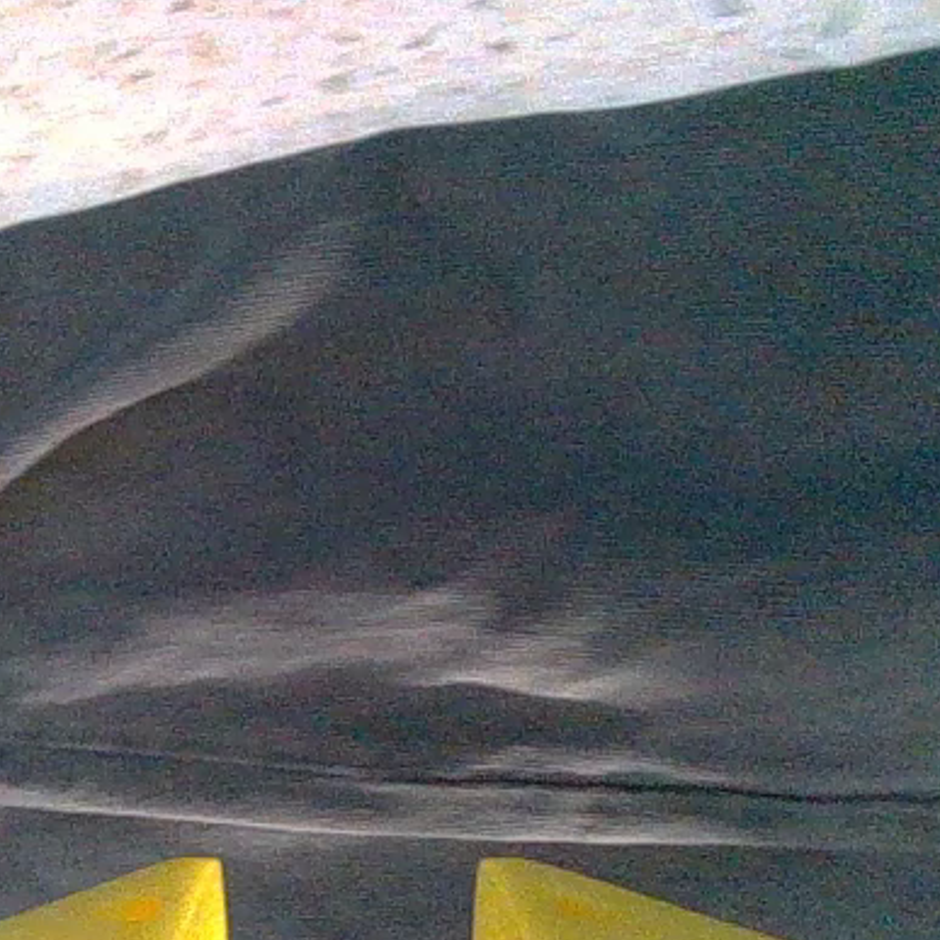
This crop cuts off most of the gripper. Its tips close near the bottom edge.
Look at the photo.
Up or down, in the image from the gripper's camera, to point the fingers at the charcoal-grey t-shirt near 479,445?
up
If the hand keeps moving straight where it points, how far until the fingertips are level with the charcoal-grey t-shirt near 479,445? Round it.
9cm
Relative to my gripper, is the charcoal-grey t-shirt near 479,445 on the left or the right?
right
